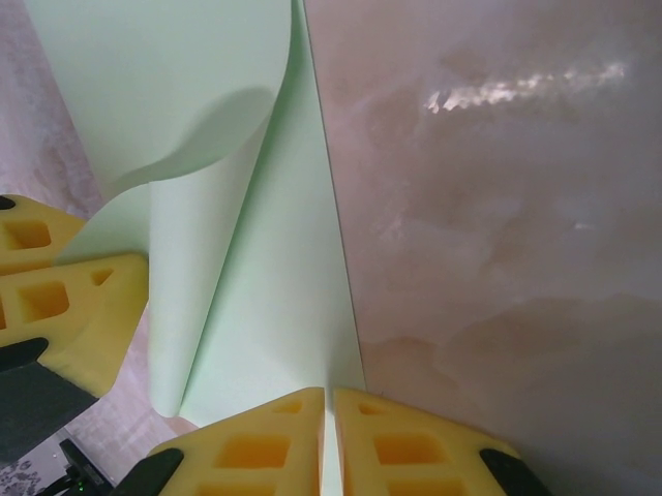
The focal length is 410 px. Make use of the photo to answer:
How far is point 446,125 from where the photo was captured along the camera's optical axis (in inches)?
2.07

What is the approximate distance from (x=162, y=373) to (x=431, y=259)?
9.1 centimetres

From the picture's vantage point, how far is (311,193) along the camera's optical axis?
72 millimetres

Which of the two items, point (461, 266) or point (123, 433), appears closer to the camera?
point (461, 266)

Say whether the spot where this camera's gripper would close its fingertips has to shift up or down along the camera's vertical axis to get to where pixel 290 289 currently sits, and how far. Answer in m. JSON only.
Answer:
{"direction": "up", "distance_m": 0.027}

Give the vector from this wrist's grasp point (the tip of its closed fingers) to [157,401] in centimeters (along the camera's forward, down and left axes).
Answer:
(3.9, 1.4, 5.8)

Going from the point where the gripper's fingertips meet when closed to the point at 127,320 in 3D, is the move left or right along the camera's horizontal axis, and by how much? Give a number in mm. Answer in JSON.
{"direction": "left", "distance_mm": 52}

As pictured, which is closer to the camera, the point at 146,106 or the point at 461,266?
the point at 461,266

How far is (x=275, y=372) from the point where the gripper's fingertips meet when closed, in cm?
1.9

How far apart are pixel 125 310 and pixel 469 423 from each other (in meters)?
0.083

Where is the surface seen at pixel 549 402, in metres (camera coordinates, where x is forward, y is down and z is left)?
(0.058, 0.022, -0.032)

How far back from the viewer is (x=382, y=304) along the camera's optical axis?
0.236 feet

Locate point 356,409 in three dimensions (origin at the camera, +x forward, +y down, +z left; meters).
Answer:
(0.077, 0.030, -0.005)

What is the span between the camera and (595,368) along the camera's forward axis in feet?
0.171

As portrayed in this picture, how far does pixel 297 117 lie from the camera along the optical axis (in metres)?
0.068

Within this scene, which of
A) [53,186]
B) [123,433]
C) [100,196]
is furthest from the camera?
[123,433]

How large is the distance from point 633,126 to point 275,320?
0.247 ft

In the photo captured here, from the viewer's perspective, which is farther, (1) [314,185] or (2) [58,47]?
(2) [58,47]

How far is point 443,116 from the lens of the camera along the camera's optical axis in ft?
0.172

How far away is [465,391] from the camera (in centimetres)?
6.7

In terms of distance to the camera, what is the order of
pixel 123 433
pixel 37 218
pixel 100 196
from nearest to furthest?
1. pixel 37 218
2. pixel 100 196
3. pixel 123 433

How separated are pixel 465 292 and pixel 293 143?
3.8 cm

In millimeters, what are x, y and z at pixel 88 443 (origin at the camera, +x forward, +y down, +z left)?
(374, 178, 226)

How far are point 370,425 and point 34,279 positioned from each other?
0.267 ft

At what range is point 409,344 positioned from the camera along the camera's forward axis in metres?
0.071

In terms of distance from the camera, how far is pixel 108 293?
3.74 inches
